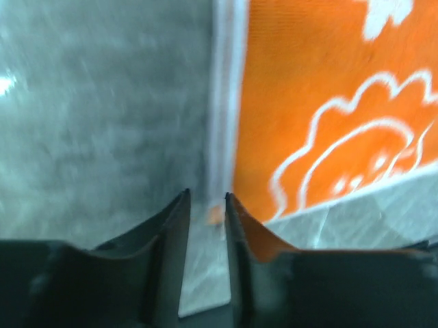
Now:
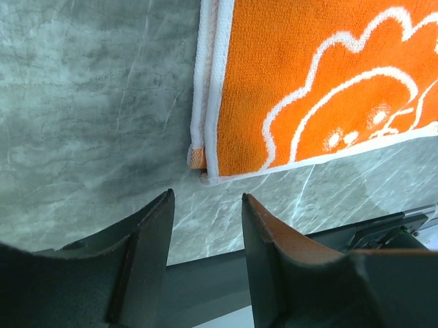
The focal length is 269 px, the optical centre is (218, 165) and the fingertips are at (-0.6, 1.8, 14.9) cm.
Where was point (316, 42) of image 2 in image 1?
[313, 109]
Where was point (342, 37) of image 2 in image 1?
[335, 102]
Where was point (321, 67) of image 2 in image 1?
[319, 128]
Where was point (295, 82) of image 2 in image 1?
[297, 142]
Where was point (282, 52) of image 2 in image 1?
[284, 121]
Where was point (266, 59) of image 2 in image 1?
[270, 128]
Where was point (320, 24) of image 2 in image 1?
[315, 95]
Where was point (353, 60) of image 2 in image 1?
[348, 118]
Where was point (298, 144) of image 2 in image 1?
[306, 193]
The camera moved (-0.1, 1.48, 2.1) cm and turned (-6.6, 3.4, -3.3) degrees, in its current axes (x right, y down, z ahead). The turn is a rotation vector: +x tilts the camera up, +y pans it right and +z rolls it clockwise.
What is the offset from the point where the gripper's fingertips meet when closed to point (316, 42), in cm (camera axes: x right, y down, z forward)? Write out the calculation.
In image 1: (313, 109)
Lens distortion: small
With the camera's turn undone = (313, 109) rotated by (6.6, -3.4, 3.3) degrees = (302, 82)
Shift in y = 82 - 42 = 40 px
Pixels from centre = 82 - 165 = -83 px
Depth = (focal length * move down - pixels from centre * move ahead) / shift = (269 * 1.48 - (-83) * 2.1) / 40 = (398.12 - (-174.3)) / 40 = 572.42 / 40 = 14.3 cm
Right of the camera ≈ 5.3 cm
Down from the camera ≈ -6.7 cm
From the fingertips = (right, down, depth) - fingertips = (5.3, -6.7, 14.3) - (-0.6, 1.8, 14.9) = (5.9, -8.5, -0.6) cm
Would closing now pinch that exact spot? no
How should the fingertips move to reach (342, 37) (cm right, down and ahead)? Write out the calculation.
In image 1: (335, 102)
Lens distortion: small
With the camera's turn undone = (335, 102) rotated by (6.6, -3.4, 3.3) degrees = (324, 77)
Shift in y = 77 - 37 = 40 px
Pixels from centre = 77 - 165 = -88 px
Depth = (focal length * move down - pixels from centre * move ahead) / shift = (269 * 1.48 - (-88) * 2.1) / 40 = (398.12 - (-184.8)) / 40 = 582.92 / 40 = 14.6 cm
Right of the camera ≈ 6.9 cm
Down from the camera ≈ -7.1 cm
From the fingertips = (right, down, depth) - fingertips = (6.9, -7.1, 14.6) - (-0.6, 1.8, 14.9) = (7.5, -8.9, -0.3) cm
Would closing now pinch that exact spot? no
